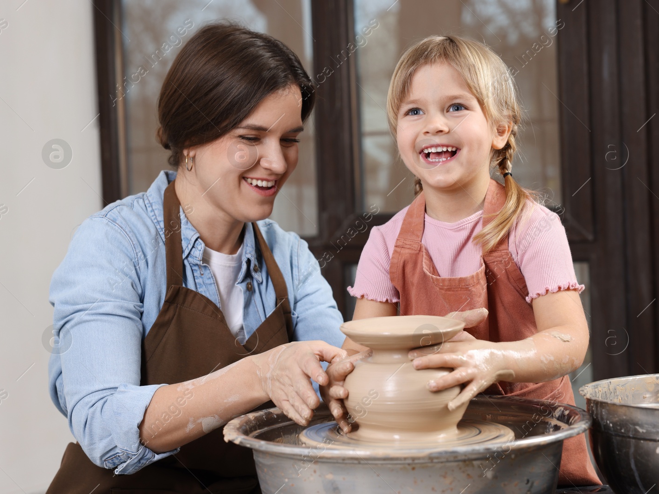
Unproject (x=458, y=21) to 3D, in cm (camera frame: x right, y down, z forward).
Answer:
(54, -94, 283)

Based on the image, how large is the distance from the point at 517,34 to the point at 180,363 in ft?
6.55

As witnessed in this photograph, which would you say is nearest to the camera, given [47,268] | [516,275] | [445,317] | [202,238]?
[445,317]

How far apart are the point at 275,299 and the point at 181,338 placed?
296 mm

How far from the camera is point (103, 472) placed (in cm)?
142

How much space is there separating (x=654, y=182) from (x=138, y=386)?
2082 millimetres

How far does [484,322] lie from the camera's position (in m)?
1.38

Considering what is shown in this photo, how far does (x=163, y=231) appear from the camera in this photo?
62.7 inches

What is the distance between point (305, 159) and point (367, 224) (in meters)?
0.43

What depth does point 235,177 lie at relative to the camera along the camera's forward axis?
1.58m

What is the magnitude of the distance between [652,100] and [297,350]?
6.62 ft

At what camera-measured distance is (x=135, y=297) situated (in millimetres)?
1469

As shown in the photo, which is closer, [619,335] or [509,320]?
[509,320]

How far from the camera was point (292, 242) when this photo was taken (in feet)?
6.13

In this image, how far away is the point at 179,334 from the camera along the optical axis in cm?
149

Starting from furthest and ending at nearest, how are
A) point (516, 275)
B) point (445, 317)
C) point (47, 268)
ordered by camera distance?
point (47, 268) → point (516, 275) → point (445, 317)

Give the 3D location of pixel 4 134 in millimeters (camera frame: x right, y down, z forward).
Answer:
(-1382, -478, 2895)

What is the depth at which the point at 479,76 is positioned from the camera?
1.35 metres

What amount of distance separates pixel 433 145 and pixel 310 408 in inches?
23.0

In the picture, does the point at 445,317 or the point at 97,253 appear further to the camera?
the point at 97,253

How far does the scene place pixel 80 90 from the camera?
3362 millimetres

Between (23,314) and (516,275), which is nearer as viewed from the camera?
(516,275)

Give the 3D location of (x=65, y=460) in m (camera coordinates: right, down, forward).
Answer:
(-0.58, 0.47, 1.50)
